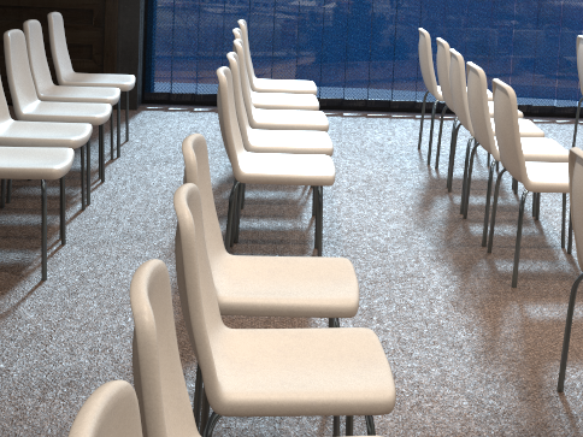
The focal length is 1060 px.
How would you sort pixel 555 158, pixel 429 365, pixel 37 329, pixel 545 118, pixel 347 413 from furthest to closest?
pixel 545 118, pixel 555 158, pixel 37 329, pixel 429 365, pixel 347 413

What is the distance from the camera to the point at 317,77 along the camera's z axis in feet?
29.2

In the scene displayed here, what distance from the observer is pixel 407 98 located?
8.94 metres

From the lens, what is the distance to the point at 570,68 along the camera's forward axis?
8.90 metres

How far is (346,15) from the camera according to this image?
8.76m

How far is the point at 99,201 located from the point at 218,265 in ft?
8.73

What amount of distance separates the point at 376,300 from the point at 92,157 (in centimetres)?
303

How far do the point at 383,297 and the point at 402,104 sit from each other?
14.9 feet

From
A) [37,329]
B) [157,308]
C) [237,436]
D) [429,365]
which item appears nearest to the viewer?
[157,308]

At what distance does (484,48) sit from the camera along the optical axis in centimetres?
885

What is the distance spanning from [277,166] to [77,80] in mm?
2715

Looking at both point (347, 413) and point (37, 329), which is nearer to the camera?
point (347, 413)

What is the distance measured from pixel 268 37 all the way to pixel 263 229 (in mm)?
3580

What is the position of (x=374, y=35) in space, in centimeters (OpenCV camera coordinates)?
(68, -153, 877)

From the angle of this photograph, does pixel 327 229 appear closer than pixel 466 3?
Yes

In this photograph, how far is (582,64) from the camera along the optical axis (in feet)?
23.5

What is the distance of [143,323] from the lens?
6.23ft

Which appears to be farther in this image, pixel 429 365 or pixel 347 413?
pixel 429 365

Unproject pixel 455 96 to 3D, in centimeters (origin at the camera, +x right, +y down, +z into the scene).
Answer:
(93, -68, 592)

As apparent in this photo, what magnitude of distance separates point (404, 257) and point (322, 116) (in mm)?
1300

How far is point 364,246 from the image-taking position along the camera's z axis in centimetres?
532

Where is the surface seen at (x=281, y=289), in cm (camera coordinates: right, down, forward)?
(-3, 21, 333)

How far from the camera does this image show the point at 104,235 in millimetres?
5389
